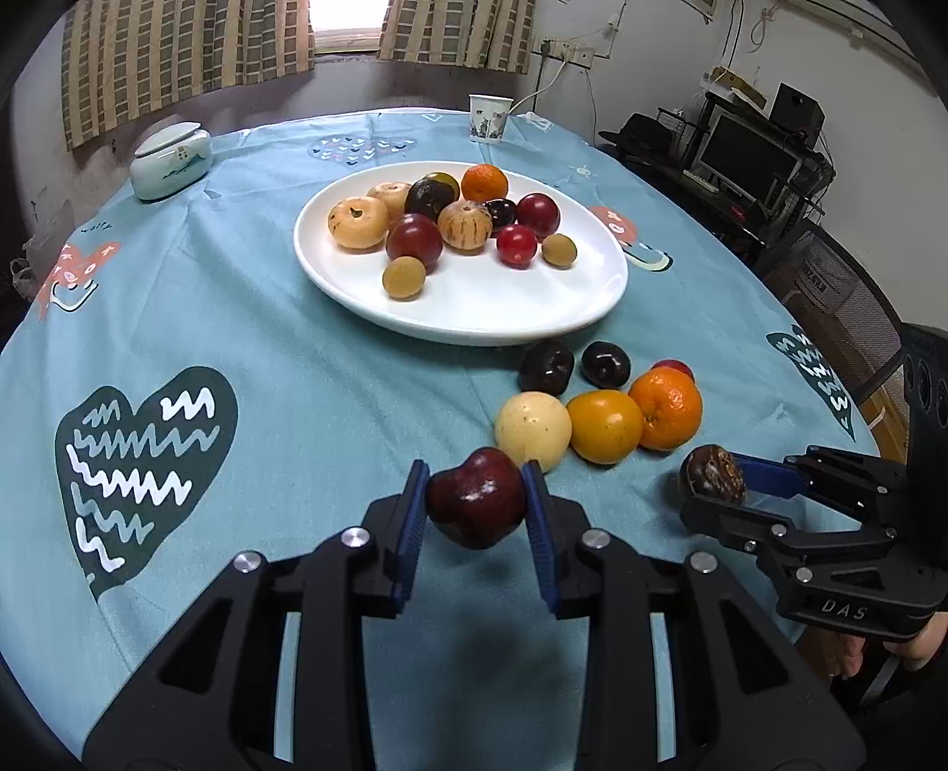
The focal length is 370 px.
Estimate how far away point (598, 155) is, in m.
0.52
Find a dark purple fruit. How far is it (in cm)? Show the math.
Location: (544, 368)
Endpoints: (521, 362), (572, 370)
Size in pixels = sqrt((572 - 521)^2 + (370 - 362)^2) = 52 px
Real size ≈ 2.8 cm
Distance = focal length * real size / size in pixels = 370 * 2.8 / 52 = 19.9 cm
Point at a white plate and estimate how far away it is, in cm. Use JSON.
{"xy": [475, 300], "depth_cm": 23.8}
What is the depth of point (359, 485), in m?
0.15
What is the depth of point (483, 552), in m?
0.14
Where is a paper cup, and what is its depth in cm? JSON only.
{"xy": [489, 111], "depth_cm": 46.3}
